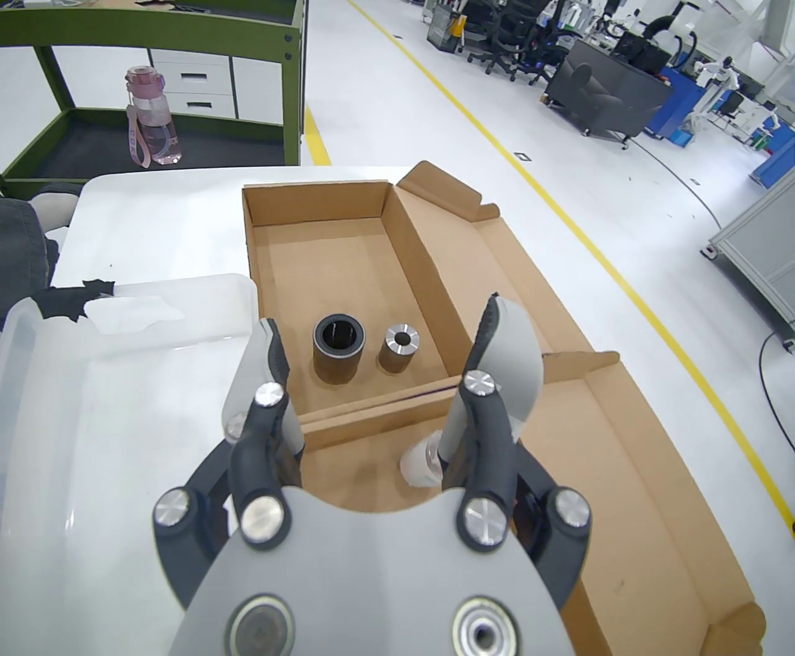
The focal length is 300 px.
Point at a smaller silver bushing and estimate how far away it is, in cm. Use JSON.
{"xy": [400, 347], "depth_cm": 32.0}
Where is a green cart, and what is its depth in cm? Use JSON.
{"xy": [166, 30], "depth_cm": 42.7}
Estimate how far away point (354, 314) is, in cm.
39.0
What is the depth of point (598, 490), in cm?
28.9
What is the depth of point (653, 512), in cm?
32.5
